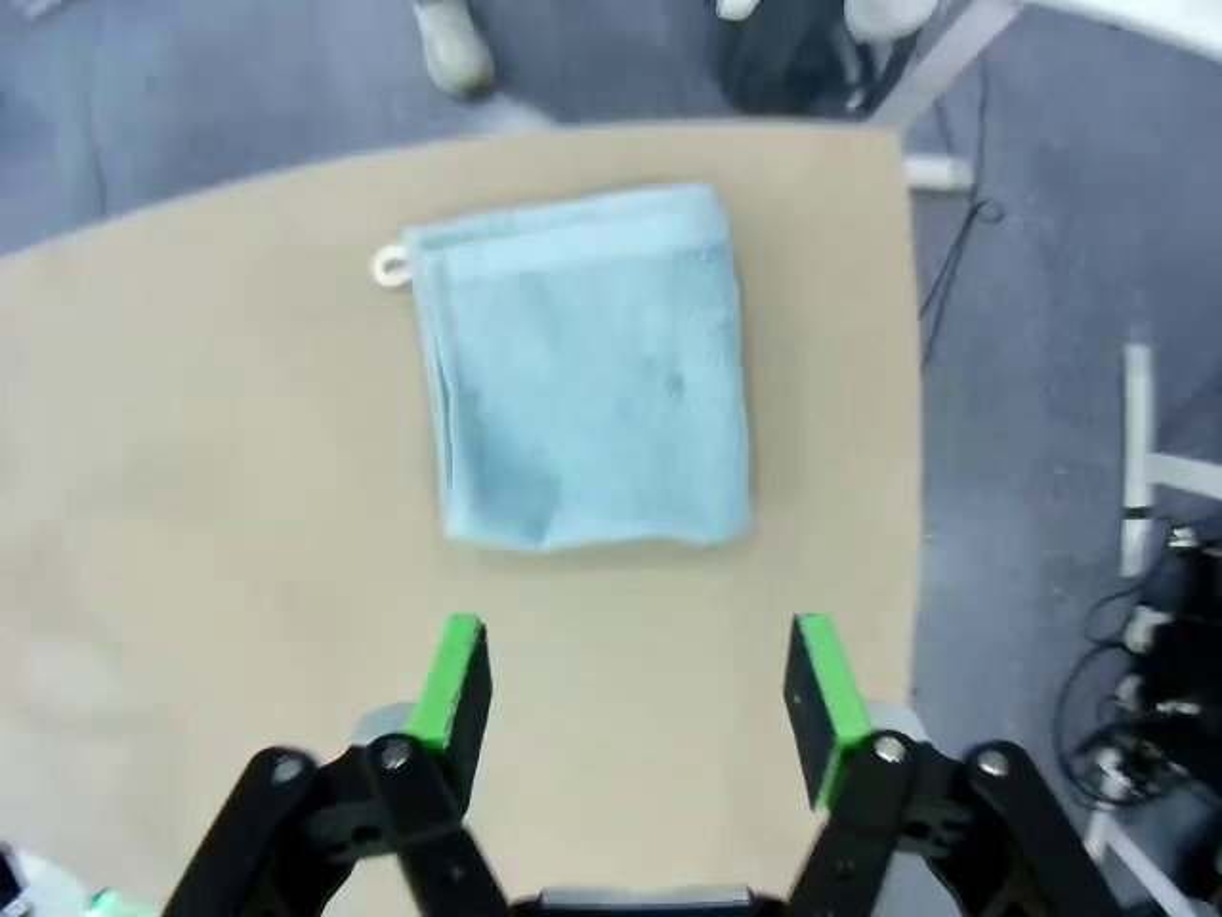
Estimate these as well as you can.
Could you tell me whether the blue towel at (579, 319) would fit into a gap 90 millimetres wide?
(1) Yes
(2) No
2
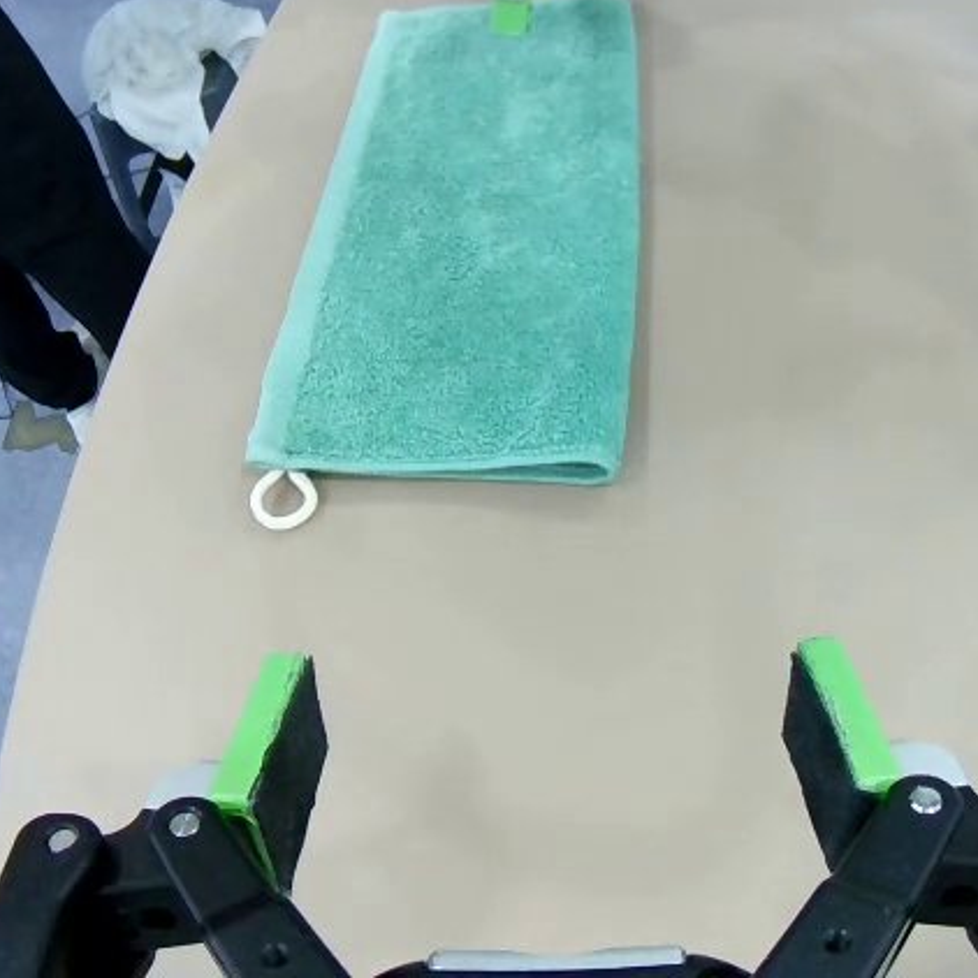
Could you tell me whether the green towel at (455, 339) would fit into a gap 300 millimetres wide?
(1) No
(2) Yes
2
